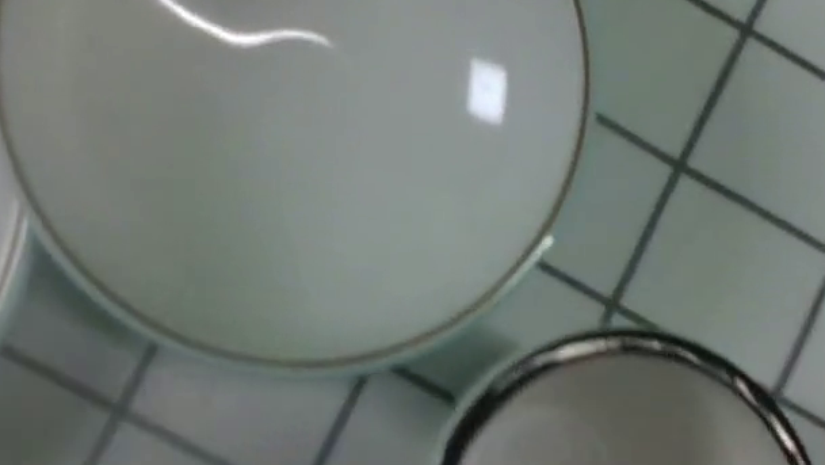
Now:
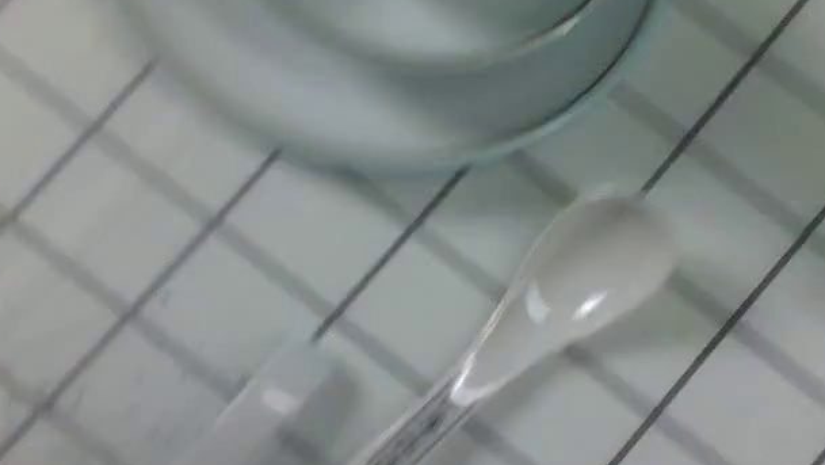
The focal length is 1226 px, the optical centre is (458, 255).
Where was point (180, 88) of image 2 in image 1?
out of view
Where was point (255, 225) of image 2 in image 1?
out of view
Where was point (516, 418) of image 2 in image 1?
out of view
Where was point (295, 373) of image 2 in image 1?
out of view
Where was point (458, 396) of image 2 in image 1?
out of view
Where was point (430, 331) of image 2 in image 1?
out of view
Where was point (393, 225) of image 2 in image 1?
out of view
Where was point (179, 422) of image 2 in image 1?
out of view
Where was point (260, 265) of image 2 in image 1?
out of view
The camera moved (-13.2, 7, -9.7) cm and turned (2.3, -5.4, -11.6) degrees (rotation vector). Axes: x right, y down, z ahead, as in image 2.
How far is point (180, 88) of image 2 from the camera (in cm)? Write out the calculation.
Match in image 1: out of view, so can't triangulate
Depth by eye: about 38.6 cm
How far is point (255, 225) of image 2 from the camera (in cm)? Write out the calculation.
Match in image 1: out of view, so can't triangulate
Depth by eye: about 38.3 cm
